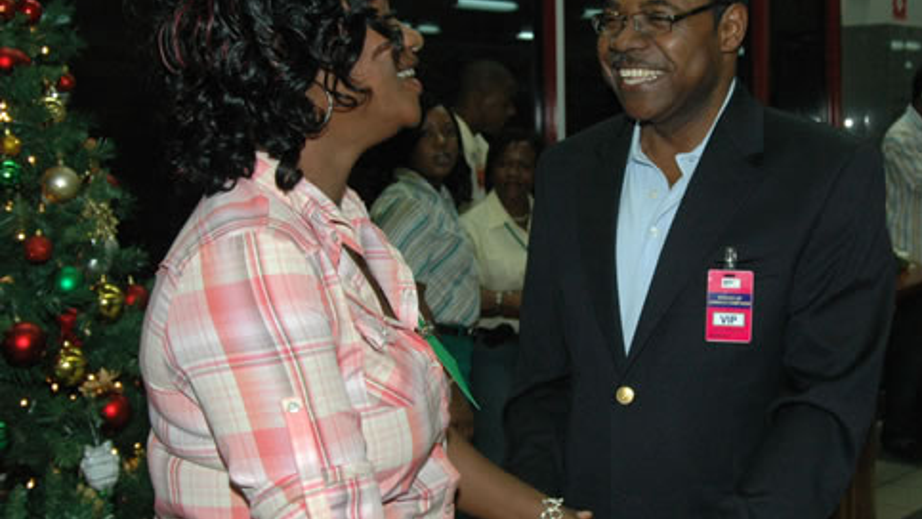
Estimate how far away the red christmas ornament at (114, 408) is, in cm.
236.0
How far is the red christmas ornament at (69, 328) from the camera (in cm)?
231.2
